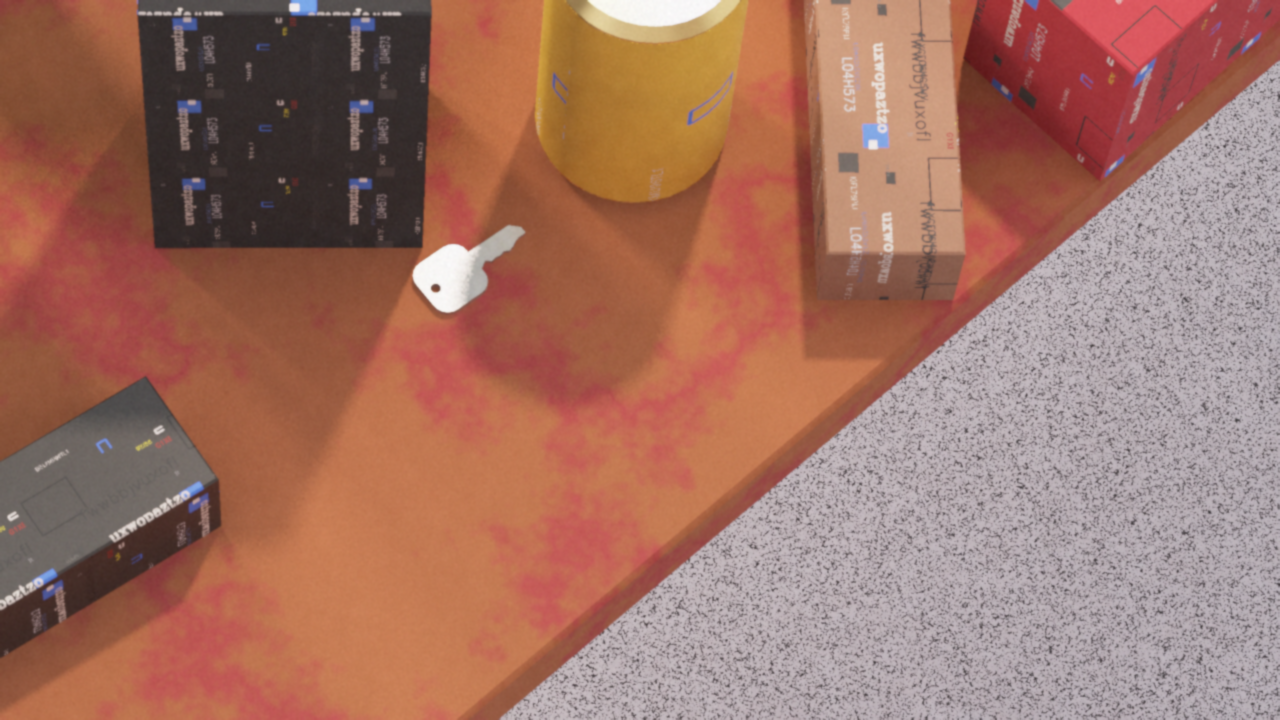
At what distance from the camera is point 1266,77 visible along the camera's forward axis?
255.2cm

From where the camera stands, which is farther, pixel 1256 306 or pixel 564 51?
pixel 1256 306

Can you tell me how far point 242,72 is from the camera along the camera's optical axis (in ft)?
5.015

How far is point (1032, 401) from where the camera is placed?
246.6 centimetres

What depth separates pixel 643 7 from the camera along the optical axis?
5.090 feet

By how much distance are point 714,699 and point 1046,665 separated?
0.544 ft

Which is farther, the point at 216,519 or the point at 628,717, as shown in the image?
the point at 628,717

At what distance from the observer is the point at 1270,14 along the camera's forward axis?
5.532 ft

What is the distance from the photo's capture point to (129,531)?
61.22 inches

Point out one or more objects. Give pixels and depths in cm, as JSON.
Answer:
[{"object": "box", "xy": [286, 121], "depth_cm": 155.9}]

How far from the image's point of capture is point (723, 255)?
165.2 cm

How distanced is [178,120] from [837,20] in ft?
0.778

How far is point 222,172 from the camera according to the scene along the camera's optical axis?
5.219 ft

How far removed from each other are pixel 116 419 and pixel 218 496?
41mm

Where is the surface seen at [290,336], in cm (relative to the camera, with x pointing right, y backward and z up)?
(-11.7, -163.0, 0.8)

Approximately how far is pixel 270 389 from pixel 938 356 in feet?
2.936

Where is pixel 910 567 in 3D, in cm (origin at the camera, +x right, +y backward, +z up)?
(13.4, -242.5, -10.3)
